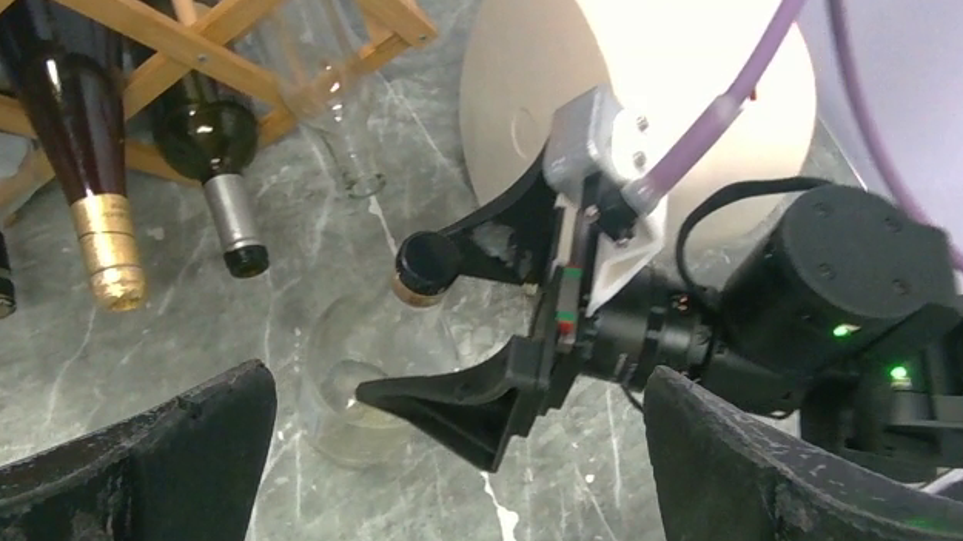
> is the green wine bottle at (202, 119) left of my fingertips? Write 1 for yes and 0 for no.
1
> Does the gripper overshoot the green wine bottle at (202, 119) with its fingertips when it advances 20 centimetres in its pointing direction? Write 1 for yes and 0 for no.
0
